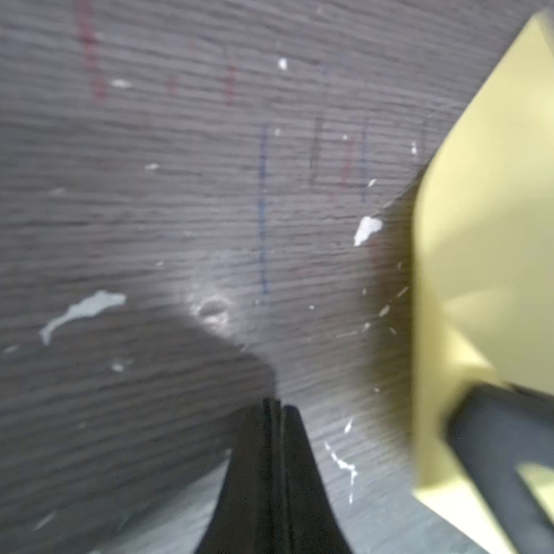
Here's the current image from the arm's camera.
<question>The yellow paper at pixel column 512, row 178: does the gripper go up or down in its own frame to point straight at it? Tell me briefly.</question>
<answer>The gripper should go up.</answer>
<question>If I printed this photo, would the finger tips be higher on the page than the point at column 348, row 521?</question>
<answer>Yes.</answer>
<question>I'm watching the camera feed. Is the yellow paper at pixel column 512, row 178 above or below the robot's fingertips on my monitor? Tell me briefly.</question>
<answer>The yellow paper at pixel column 512, row 178 appears above the robot's fingertips in the photo.</answer>
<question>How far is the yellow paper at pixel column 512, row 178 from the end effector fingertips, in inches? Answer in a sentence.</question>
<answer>The Euclidean distance from the gripper fingertips to the yellow paper at pixel column 512, row 178 is 4.3 inches.</answer>
